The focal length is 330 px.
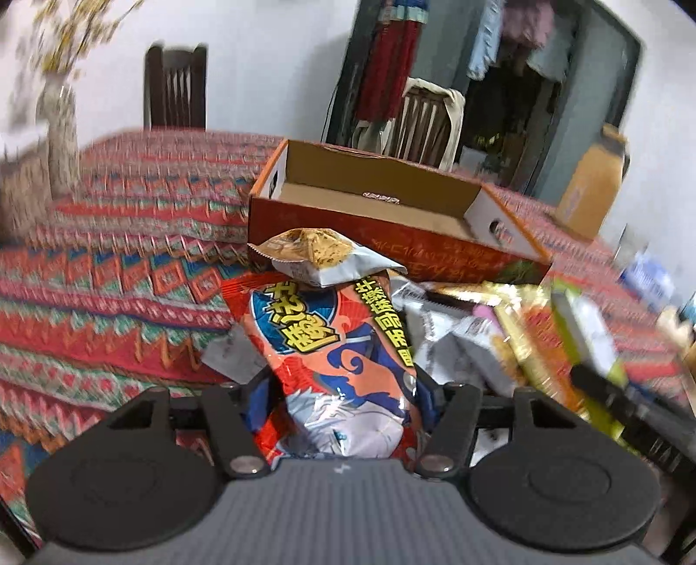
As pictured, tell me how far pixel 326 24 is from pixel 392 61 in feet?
1.865

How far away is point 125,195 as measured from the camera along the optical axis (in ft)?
1.175

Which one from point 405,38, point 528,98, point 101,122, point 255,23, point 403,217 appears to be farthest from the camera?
point 528,98

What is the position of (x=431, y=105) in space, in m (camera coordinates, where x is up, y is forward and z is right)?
(0.981, 1.489, 0.469)

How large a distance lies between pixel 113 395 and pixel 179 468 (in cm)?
16.5

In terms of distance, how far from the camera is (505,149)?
3.427 m

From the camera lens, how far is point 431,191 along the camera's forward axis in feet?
1.592

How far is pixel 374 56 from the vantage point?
1.263 meters

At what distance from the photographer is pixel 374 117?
145.1 cm

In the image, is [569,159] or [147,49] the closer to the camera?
[147,49]

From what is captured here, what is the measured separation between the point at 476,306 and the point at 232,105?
5.931 ft

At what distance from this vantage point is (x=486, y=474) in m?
0.052

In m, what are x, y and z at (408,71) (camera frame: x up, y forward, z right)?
(1.056, 1.296, 0.315)

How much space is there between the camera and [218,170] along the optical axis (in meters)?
0.466

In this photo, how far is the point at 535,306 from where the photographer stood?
0.261 m

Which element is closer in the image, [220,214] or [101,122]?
[220,214]

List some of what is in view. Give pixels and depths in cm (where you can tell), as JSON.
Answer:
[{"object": "small grey packet", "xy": [235, 356], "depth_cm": 20.6}, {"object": "open cardboard box", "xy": [392, 226], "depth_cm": 27.7}, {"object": "orange-and-blue packet", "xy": [331, 348]}]

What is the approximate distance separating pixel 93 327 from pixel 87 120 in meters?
0.576
